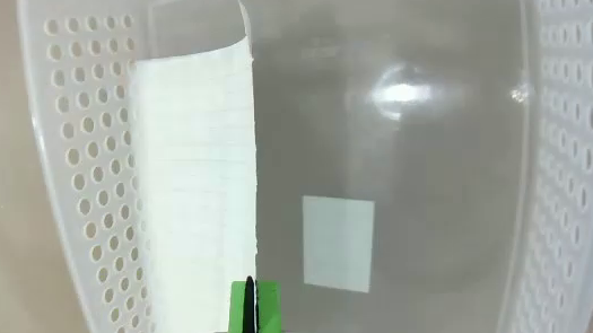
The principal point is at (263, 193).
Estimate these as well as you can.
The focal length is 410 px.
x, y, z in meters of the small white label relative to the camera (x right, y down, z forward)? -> (0.038, 0.023, 0.200)
